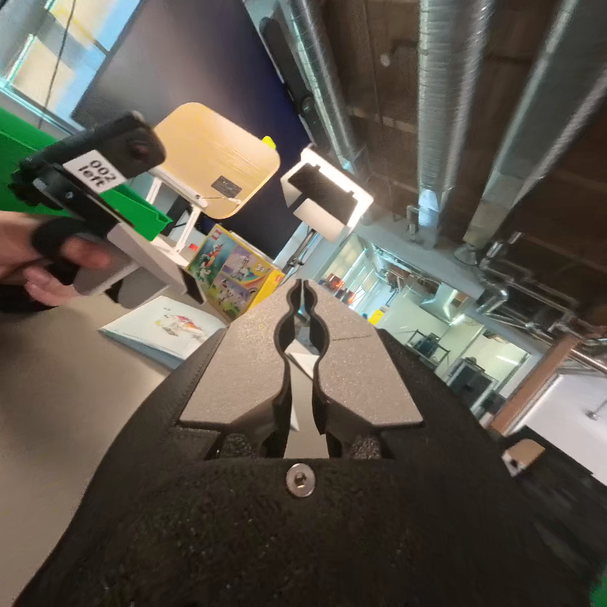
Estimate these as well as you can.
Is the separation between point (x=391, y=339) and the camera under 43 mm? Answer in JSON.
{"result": false}
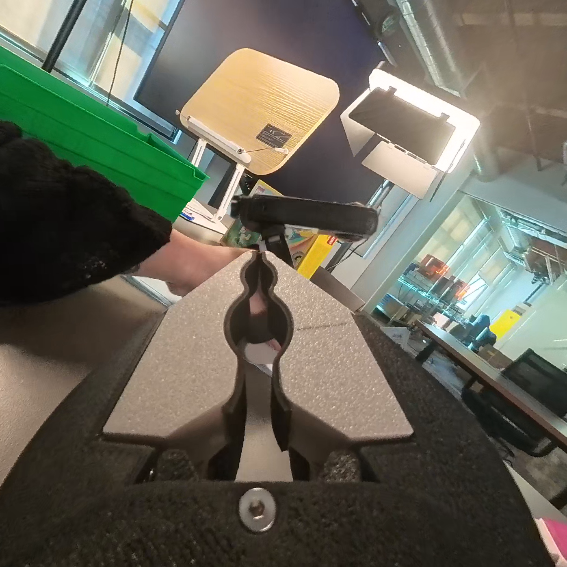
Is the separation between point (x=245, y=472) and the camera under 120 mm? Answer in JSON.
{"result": false}
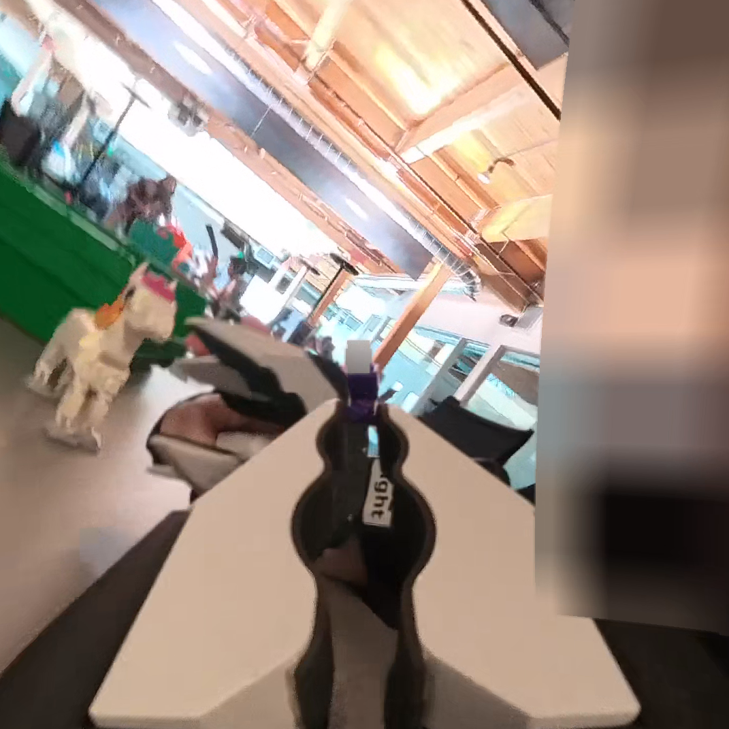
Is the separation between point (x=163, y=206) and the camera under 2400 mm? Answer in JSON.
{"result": false}
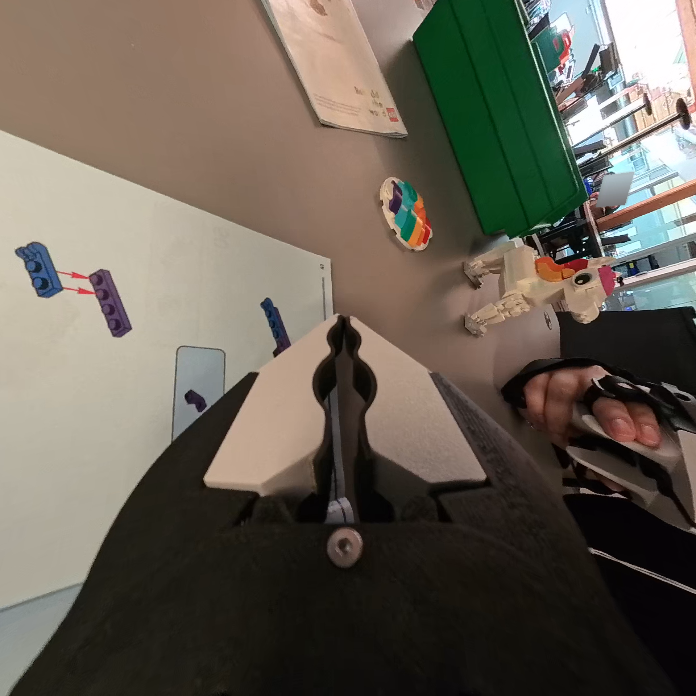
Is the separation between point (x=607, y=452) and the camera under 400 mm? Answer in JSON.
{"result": true}
